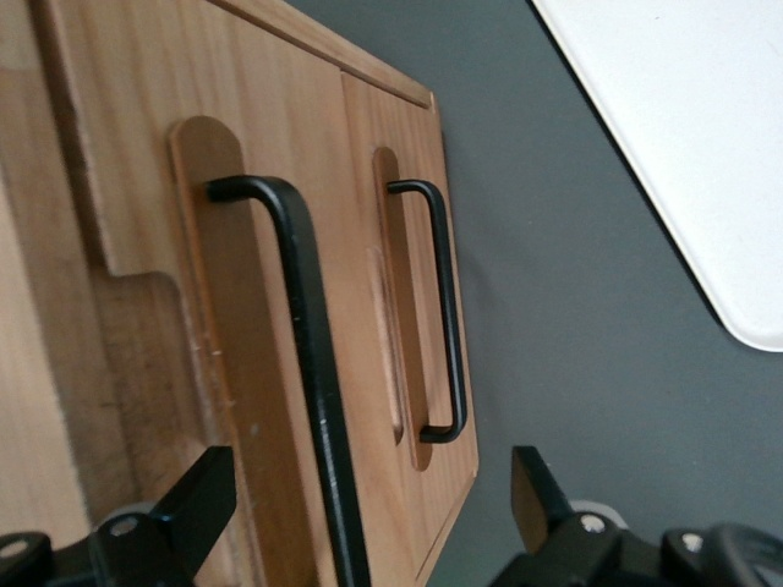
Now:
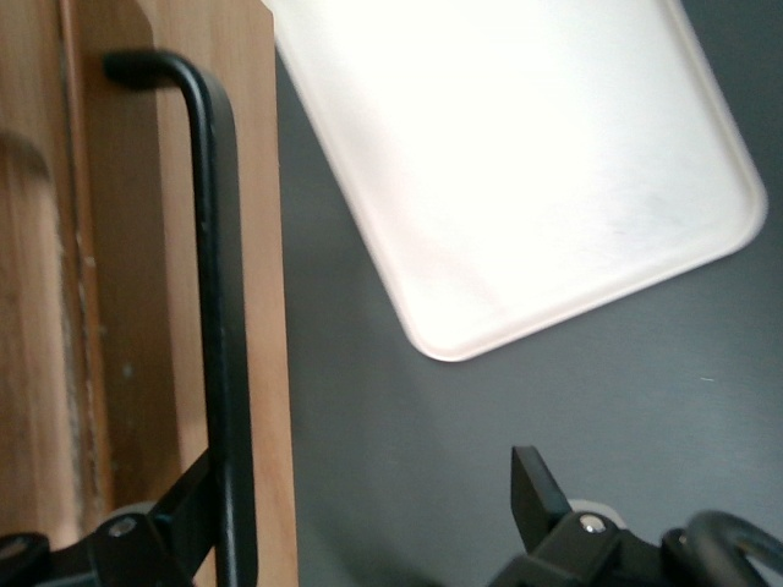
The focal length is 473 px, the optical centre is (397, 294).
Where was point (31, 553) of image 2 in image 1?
on the gripper
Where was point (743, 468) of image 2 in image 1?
out of view
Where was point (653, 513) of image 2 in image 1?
out of view
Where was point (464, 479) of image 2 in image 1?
out of view
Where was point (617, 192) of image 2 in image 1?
out of view
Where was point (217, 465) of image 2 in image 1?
on the gripper
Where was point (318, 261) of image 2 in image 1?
[594, 245]
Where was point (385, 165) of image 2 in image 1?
[681, 128]
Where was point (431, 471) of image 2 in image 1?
[748, 470]
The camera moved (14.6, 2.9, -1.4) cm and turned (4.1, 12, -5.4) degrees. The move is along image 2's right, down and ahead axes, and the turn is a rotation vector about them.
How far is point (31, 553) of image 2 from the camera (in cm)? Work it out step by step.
In image 1: it moves with the camera, so can't triangulate
Estimated depth ~ 9.3 cm
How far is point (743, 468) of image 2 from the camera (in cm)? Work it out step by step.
In image 1: out of view, so can't triangulate
Estimated depth ~ 35.2 cm
